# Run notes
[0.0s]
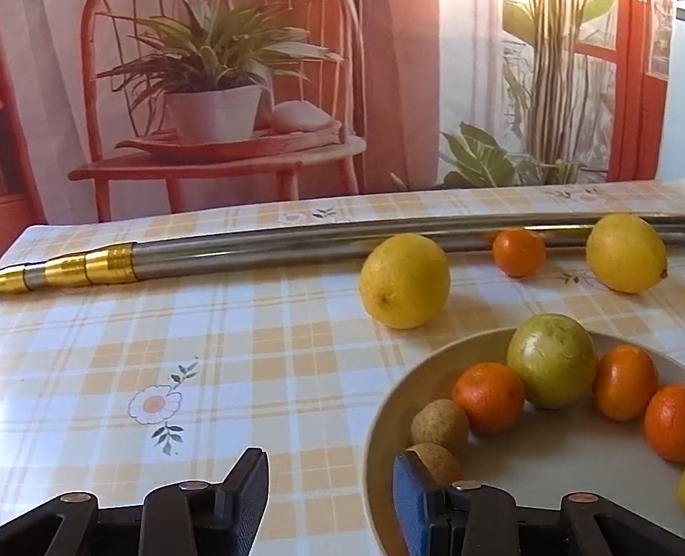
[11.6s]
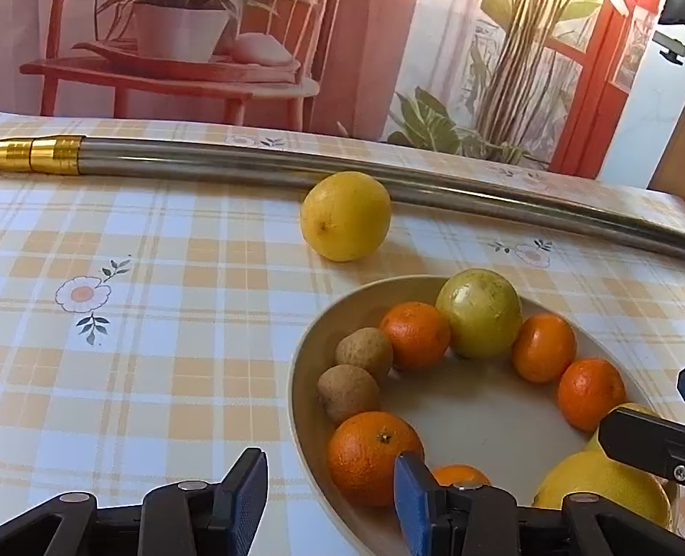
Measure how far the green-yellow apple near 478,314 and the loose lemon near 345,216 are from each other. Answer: 9.9 centimetres.
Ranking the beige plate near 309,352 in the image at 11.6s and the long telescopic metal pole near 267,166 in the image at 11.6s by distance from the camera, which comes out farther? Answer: The long telescopic metal pole.
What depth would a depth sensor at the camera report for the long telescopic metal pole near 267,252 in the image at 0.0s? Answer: 38.9 centimetres.
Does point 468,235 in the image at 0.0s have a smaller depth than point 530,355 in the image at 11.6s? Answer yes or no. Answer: No.
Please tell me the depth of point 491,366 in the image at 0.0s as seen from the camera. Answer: 24.6 centimetres.
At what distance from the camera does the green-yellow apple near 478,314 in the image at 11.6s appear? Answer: 26.2 centimetres.
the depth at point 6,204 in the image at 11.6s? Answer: 32.4 centimetres.
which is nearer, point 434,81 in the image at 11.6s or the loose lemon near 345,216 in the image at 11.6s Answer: The loose lemon near 345,216 in the image at 11.6s.
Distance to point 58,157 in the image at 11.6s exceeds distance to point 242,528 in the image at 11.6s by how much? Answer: 25.6 centimetres.
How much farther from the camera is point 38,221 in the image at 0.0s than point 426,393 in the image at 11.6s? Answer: 54.8 centimetres.
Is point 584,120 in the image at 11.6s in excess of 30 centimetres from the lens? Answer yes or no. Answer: Yes.
